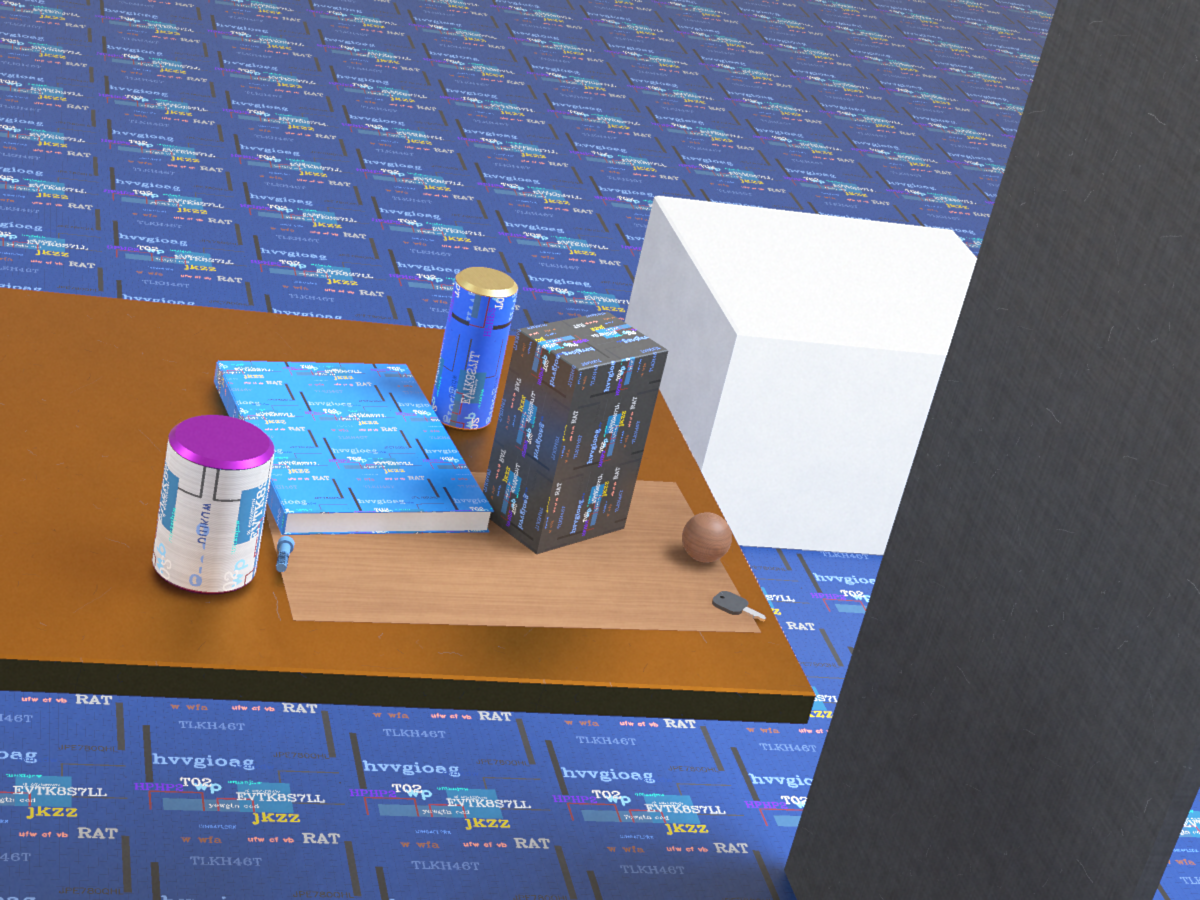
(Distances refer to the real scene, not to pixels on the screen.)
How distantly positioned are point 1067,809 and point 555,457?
22.84 inches

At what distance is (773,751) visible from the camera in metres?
2.66

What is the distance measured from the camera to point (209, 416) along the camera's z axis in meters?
1.52

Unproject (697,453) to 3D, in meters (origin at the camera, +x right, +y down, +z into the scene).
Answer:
(0.139, 0.005, 3.037)

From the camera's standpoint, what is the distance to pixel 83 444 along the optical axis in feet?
5.48

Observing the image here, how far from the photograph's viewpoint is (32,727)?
2.39 meters

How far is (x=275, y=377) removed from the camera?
179.4 cm

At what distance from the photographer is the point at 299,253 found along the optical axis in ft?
12.09

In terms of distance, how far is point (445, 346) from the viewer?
70.80 inches

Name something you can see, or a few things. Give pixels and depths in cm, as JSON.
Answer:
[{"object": "book", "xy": [353, 449], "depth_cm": 171.2}, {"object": "ball", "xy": [706, 537], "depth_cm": 168.7}]

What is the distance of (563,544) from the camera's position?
5.524 feet

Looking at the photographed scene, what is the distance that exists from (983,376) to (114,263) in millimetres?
1860

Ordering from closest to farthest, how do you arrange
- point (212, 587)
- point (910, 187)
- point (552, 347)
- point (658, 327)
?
point (212, 587) < point (552, 347) < point (658, 327) < point (910, 187)

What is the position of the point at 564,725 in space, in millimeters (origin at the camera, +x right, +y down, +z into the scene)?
(-43, 337, 2611)

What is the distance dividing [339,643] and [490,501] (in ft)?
0.77

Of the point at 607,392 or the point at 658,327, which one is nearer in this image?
the point at 607,392

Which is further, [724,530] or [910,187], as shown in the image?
[910,187]

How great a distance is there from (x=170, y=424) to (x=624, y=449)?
1.216ft
